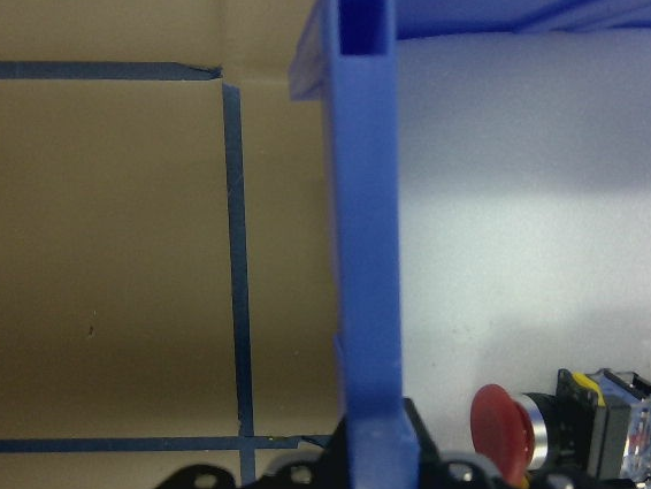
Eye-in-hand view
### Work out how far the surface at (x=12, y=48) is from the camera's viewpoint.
31.2 centimeters

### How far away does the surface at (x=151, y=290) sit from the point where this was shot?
34.3 centimeters

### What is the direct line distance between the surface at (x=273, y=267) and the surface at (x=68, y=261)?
12.8 centimeters

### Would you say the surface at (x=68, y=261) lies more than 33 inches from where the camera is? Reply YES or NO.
NO

